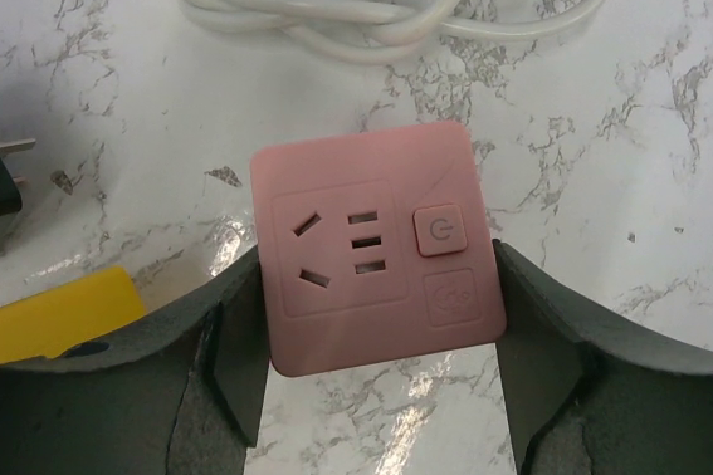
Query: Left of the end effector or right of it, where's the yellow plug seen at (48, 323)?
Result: Left.
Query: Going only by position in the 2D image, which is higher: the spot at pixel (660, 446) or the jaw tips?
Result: The jaw tips.
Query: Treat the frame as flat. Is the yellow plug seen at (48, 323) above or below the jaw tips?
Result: Below.
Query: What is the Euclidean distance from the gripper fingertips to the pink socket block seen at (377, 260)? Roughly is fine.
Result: 3 centimeters.
